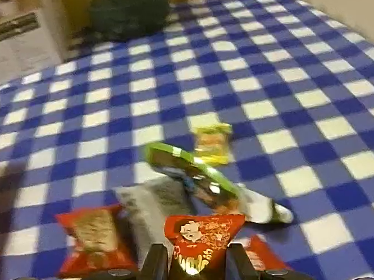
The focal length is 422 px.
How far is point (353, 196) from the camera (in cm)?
28.8
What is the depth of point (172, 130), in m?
0.399
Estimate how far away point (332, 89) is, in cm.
41.2
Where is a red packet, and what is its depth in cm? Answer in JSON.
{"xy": [93, 239], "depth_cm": 26.3}
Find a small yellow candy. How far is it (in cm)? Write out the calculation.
Pixel: (212, 141)
Endpoints: (194, 146), (231, 144)
Size in pixels = sqrt((231 - 194)**2 + (146 - 144)**2) = 37 px
Real size ~ 3.2 cm
Depth = focal length * real size / size in pixels = 422 * 3.2 / 37 = 36.5 cm
